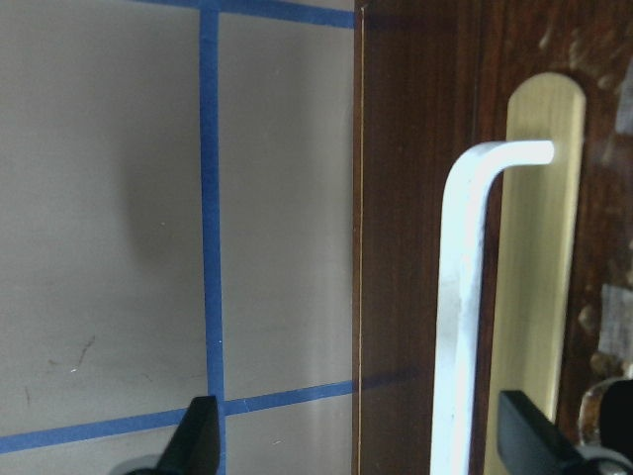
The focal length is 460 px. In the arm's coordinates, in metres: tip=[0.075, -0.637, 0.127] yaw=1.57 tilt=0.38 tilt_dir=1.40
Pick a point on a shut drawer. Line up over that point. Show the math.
Shut drawer: at (598, 168)
Going straight down, the gripper lands at: (260, 297)
Error right in the image ~ 0.059 m
Error up in the image ~ 0.080 m
Image right, in the arm's axes = (cos(yaw), sin(yaw)) = (cos(1.57), sin(1.57)) = (0.001, 1.000)
Image up, in the arm's axes = (-sin(yaw), cos(yaw)) = (-1.000, 0.001)
Move = error right * image right + error up * image up = 0.059 * (0.001, 1.000) + 0.080 * (-1.000, 0.001) = (-0.080, 0.059) m
Goal = tip + move = (0.075, -0.637) + (-0.080, 0.059) = (-0.005, -0.578) m
Distance to move = sqrt((-0.080)**2 + 0.059**2) = 0.099 m
Already lined up (within 0.02 m)? 0.099 >= 0.02, so no
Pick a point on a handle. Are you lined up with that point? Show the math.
Handle: at (460, 297)
Going straight down, the gripper lands at: (260, 297)
Error right in the image ~ 0.028 m
Error up in the image ~ 0.041 m
Image right, in the arm's axes = (cos(yaw), sin(yaw)) = (cos(1.57), sin(1.57)) = (0.001, 1.000)
Image up, in the arm's axes = (-sin(yaw), cos(yaw)) = (-1.000, 0.001)
Move = error right * image right + error up * image up = 0.028 * (0.001, 1.000) + 0.041 * (-1.000, 0.001) = (-0.041, 0.028) m
Goal = tip + move = (0.075, -0.637) + (-0.041, 0.028) = (0.034, -0.609) m
Distance to move = sqrt((-0.041)**2 + 0.028**2) = 0.050 m
Lined up (within 0.02 m)? 0.050 >= 0.02, so no
